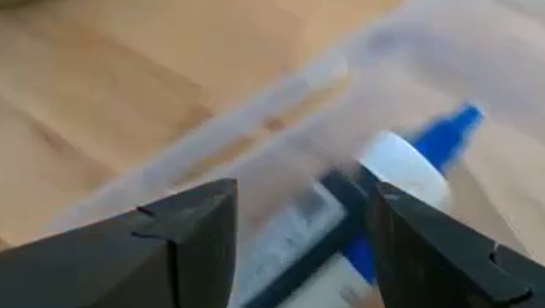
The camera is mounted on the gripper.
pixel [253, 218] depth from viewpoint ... 184 mm
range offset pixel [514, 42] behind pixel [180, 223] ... 116 mm
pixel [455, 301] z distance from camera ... 71 mm
